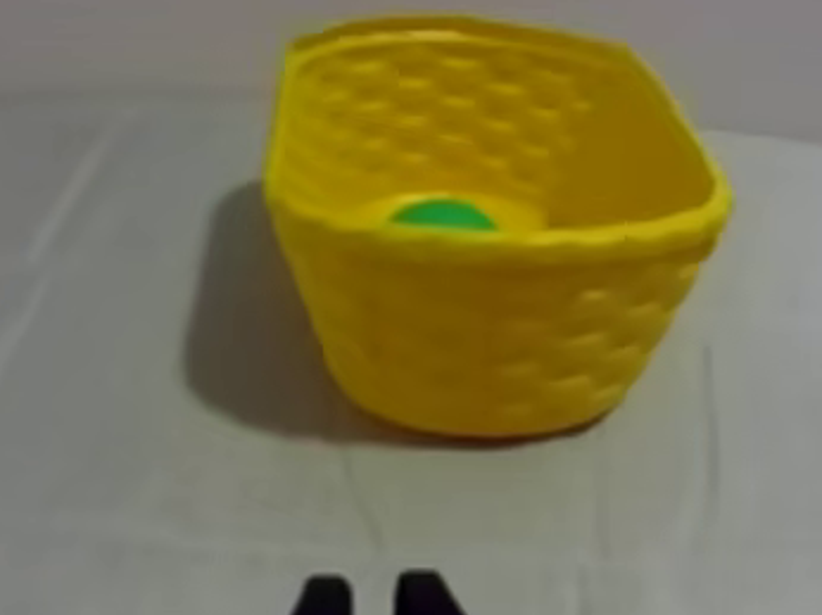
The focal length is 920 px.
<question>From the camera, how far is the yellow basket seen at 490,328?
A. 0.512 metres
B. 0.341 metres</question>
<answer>B</answer>
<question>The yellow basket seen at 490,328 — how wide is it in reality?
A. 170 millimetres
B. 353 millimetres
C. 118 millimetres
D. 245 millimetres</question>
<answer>A</answer>
